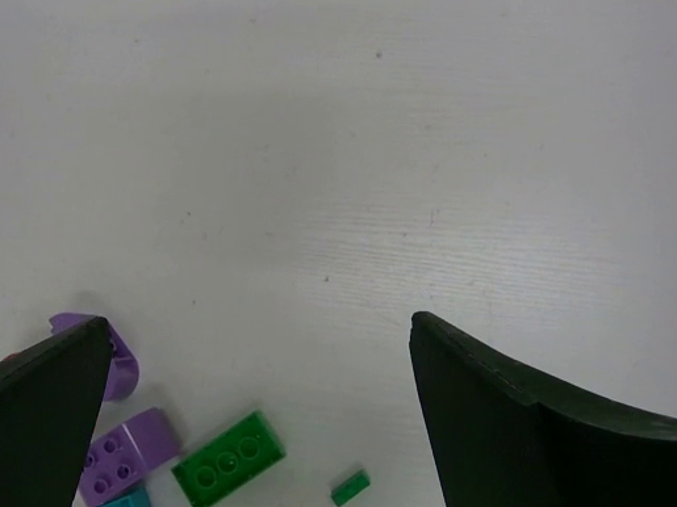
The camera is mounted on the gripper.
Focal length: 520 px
Prompt: Suppose I flip the picture like a mirror. Where does the purple brick @ <141, 444> land relative to the green brick @ <246, 448>: left or right?
Response: right

Prompt: To check whether a tray fits between them, you run a ruler from the green brick @ <246, 448> toward the purple brick @ <141, 444>. Which way in the picture does it point, right or left?
Response: left

